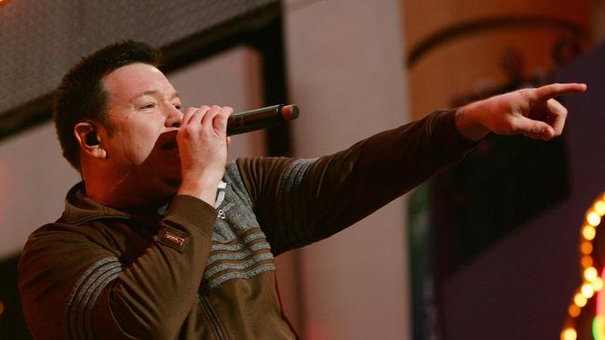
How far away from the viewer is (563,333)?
488 centimetres

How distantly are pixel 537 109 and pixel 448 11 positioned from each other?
542 cm

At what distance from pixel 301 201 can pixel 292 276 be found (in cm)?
435

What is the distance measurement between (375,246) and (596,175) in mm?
2774

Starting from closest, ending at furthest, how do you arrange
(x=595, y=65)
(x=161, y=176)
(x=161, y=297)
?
1. (x=161, y=297)
2. (x=161, y=176)
3. (x=595, y=65)

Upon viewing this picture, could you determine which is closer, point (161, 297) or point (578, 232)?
point (161, 297)

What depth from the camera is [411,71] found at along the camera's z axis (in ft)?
26.6

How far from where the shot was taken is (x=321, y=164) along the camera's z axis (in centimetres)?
317

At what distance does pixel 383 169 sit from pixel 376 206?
4.4 inches

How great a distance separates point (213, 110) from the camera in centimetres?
305

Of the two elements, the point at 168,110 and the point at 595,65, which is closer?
the point at 168,110

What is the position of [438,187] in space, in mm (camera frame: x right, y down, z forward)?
(447, 57, 6156)

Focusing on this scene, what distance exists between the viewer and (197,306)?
2828 mm

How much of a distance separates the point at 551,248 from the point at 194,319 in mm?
2455

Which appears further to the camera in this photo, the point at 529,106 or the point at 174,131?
the point at 174,131

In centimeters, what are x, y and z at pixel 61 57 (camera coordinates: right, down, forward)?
(-81, -38, 630)

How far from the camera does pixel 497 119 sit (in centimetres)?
265

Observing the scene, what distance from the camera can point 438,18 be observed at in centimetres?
810

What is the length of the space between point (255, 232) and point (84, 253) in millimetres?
305

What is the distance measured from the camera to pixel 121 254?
9.67 ft

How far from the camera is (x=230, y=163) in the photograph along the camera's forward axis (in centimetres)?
333

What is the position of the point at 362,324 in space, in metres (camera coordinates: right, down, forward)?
(0.24, 0.62, 7.46)

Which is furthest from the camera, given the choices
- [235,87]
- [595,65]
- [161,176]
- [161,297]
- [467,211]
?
[235,87]
